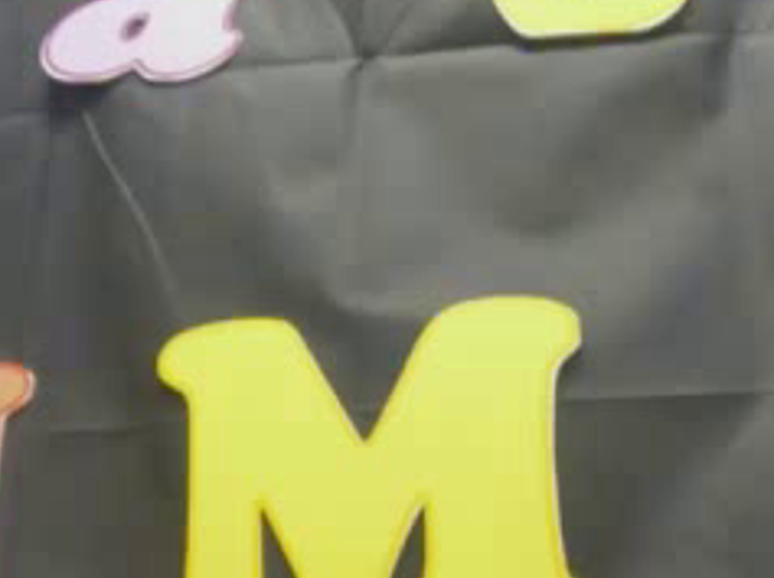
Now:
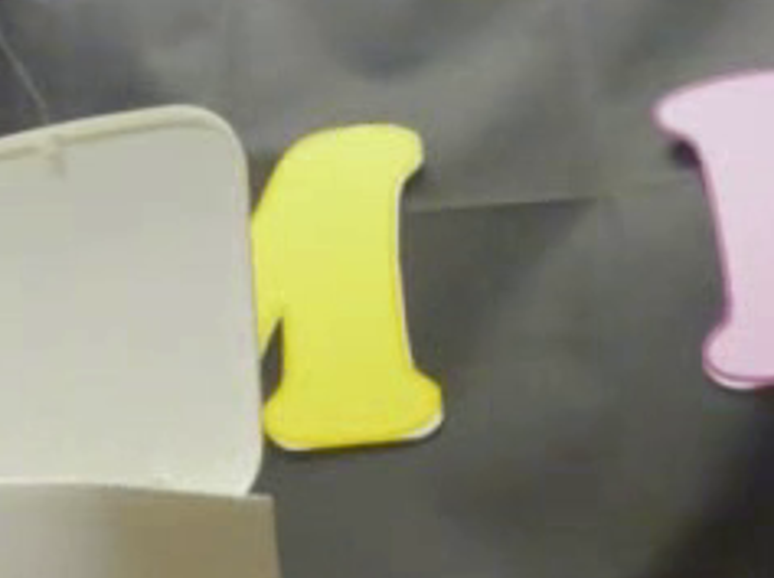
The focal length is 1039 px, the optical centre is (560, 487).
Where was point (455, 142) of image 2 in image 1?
[612, 317]
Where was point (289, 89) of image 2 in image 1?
[428, 241]
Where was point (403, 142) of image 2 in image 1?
[559, 318]
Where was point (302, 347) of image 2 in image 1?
[445, 541]
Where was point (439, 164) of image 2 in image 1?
[596, 344]
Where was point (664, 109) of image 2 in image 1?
out of view
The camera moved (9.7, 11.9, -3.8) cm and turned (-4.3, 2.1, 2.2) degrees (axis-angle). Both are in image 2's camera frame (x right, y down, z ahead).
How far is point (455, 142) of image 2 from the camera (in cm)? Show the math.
Match in image 1: (612, 317)
Lens distortion: too large to triangulate
Depth by eye ≈ 84.5 cm
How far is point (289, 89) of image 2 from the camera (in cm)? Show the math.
Match in image 1: (428, 241)
Lens distortion: too large to triangulate
Depth by eye ≈ 86.3 cm
